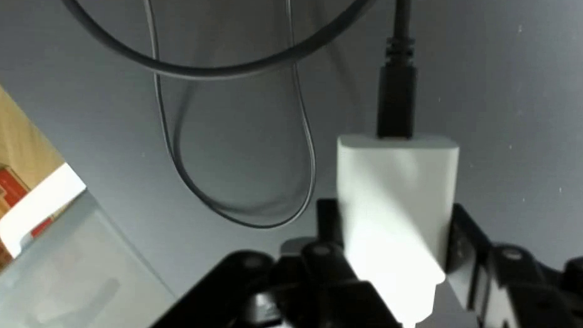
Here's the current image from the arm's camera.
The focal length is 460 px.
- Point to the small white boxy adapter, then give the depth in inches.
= (396, 202), 5.8 inches
